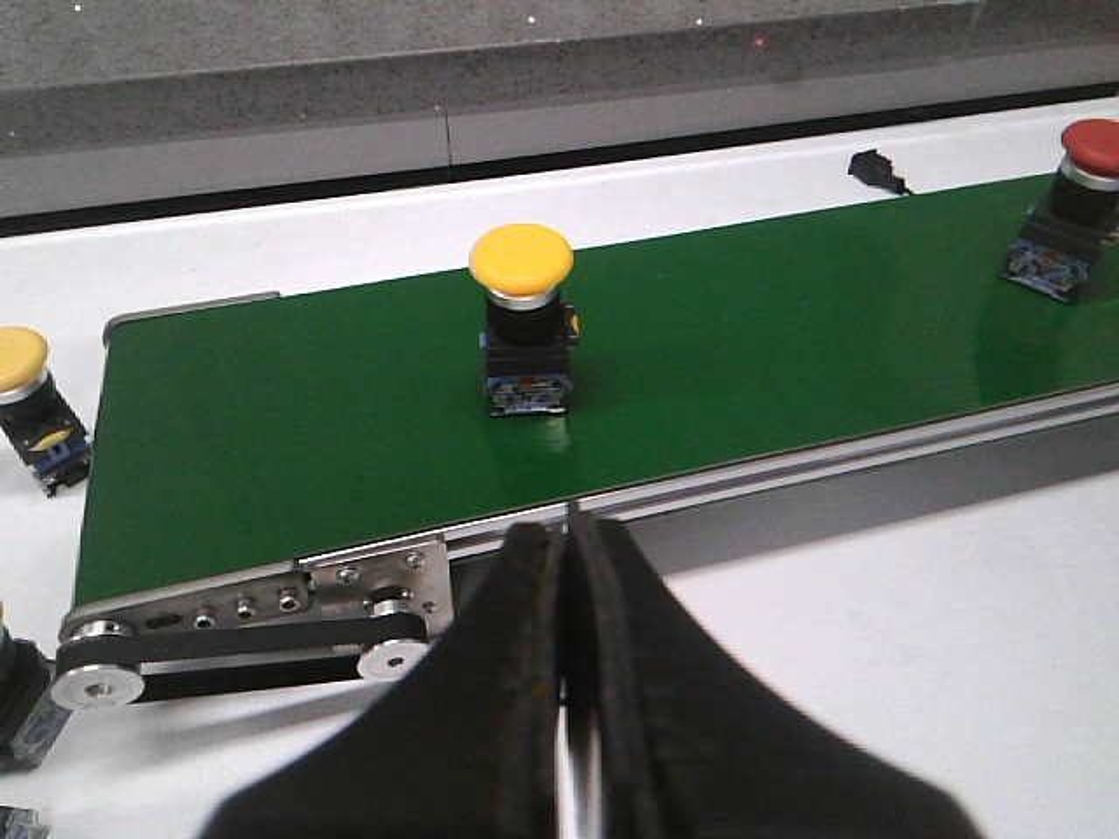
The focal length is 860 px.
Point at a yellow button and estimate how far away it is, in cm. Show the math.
Pixel: (521, 261)
Edge pixels: (471, 260), (572, 260)
Span in pixels = 572 − 471 = 101 px
Actual span ≈ 3.6 cm
Depth = focal length × actual span ÷ span in pixels = 860 × 3.6 ÷ 101 = 30.7 cm
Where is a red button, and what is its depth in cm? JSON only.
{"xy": [1090, 140], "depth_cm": 35.6}
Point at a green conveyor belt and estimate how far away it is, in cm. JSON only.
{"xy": [292, 427], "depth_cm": 35.0}
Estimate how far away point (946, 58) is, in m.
0.619
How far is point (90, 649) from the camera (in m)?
0.278
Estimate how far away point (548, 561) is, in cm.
10.5
